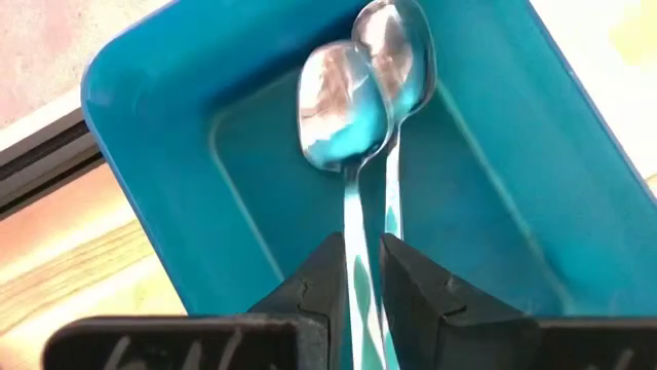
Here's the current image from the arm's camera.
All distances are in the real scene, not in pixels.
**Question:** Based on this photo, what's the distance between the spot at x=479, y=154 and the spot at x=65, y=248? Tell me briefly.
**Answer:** 20.5 centimeters or so.

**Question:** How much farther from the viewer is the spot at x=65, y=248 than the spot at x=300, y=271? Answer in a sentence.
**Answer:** The spot at x=65, y=248 sits 8.9 centimeters further back.

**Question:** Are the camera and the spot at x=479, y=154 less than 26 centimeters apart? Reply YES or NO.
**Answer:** YES

